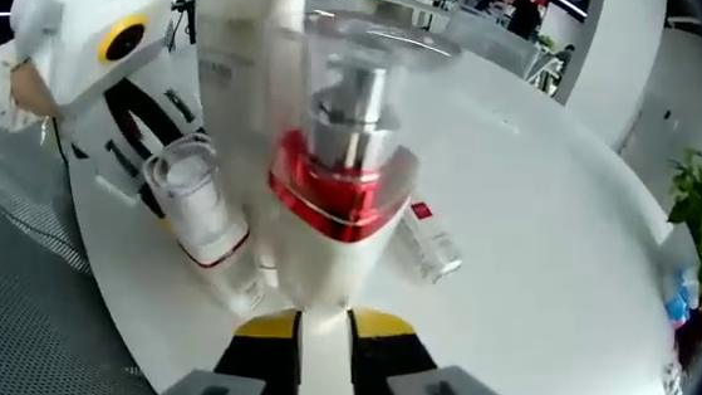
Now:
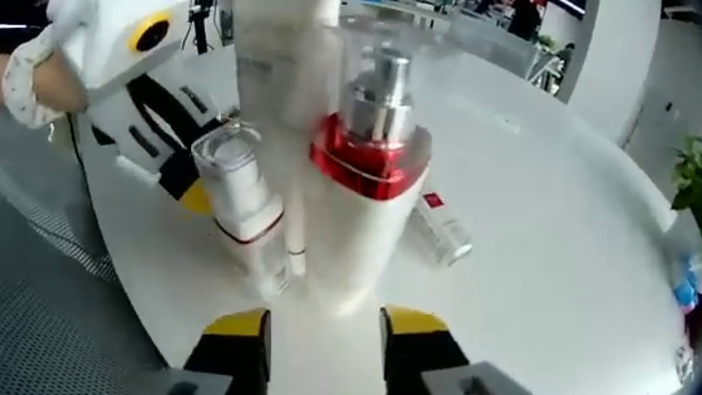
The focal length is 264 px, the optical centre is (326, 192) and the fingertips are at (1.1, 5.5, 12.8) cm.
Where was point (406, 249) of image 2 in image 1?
[389, 261]
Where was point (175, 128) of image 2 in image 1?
[159, 137]
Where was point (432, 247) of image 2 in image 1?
[417, 261]
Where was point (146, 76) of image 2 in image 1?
[126, 80]
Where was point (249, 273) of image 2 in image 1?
[218, 291]
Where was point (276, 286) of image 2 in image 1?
[249, 301]
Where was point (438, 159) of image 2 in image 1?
[432, 162]
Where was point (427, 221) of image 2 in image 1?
[413, 232]
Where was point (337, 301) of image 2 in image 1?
[314, 319]
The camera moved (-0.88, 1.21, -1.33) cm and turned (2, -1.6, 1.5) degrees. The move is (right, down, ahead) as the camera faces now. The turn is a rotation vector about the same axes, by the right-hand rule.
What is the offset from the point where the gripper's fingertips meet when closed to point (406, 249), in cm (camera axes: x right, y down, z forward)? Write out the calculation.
Same point in image 1: (389, 261)
Lens distortion: small
Without the rotation = (389, 261) rotated by (-2, 1.6, -1.5) degrees = (399, 270)
Disparity in y = 270 - 249 = 21 px
Pixels from centre = 270 - 192 = 78 px
Depth = (focal length * move down - pixels from centre * move ahead) / disparity = (264 * 1.21 - 78 * (-1.33)) / 21 = (319.44 - (-103.74)) / 21 = 423.18 / 21 = 20.2 cm
Right of the camera ≈ 6.3 cm
Down from the camera ≈ 4.6 cm
Offset = (right, down, depth) - fingertips = (6.3, 4.6, 20.2) - (1.1, 5.5, 12.8) = (5.2, -0.9, 7.4) cm
Would the fingertips close on that exact spot? no
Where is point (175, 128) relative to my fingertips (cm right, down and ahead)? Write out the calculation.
Same point in image 1: (159, 137)
Lens distortion: too large to triangulate
Depth ≈ 16.3 cm
Right of the camera ≈ -10.9 cm
Down from the camera ≈ -4.5 cm
Offset = (right, down, depth) - fingertips = (-10.9, -4.5, 16.3) - (1.1, 5.5, 12.8) = (-12.0, -10.0, 3.5) cm
Would the fingertips close on that exact spot? no
